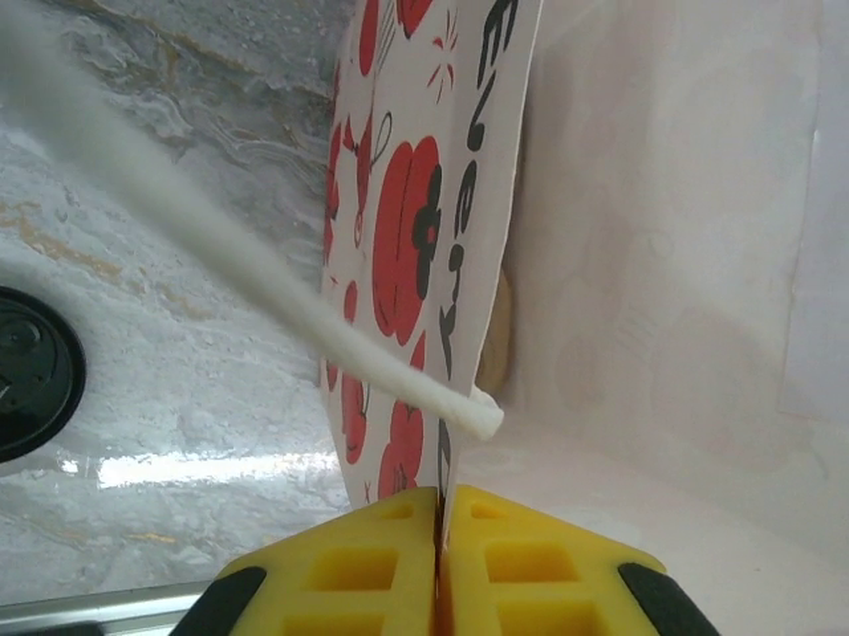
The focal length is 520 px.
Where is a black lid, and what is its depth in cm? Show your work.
Position in the image: (43, 358)
Endpoints: (43, 304), (43, 444)
Size in the image = 444 − 304 = 140 px
Actual size ≈ 7.2 cm
Depth = focal length × actual size / size in the image = 520 × 7.2 / 140 = 26.7 cm
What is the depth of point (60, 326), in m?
0.263
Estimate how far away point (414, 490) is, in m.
0.086
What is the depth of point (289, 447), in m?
0.332
